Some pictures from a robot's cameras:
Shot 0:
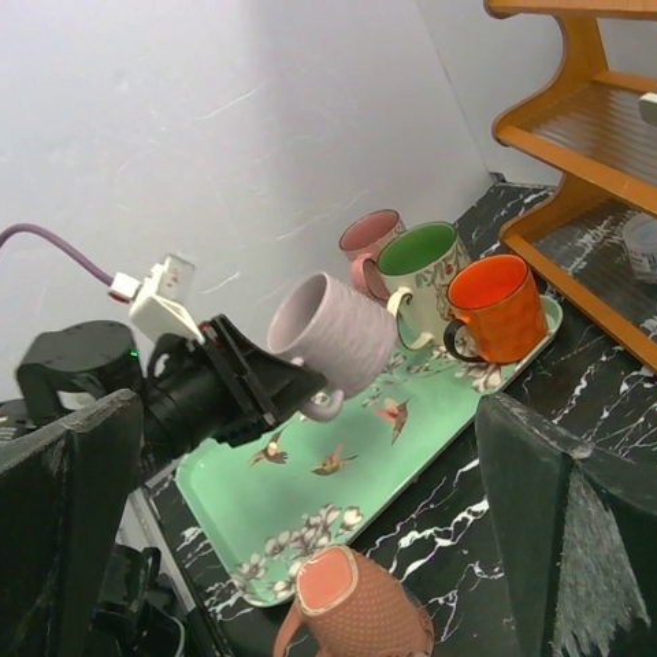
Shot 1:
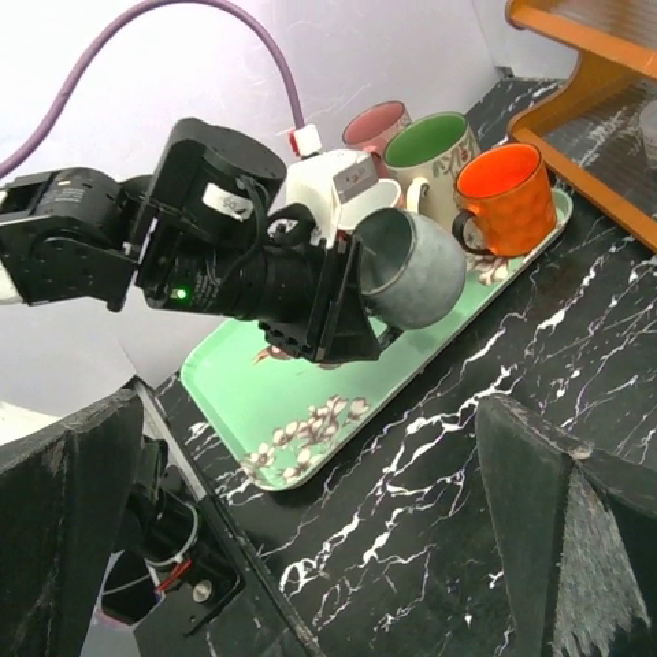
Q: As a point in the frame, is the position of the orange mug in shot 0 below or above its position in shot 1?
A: Below.
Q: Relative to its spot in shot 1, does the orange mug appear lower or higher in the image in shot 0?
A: Lower.
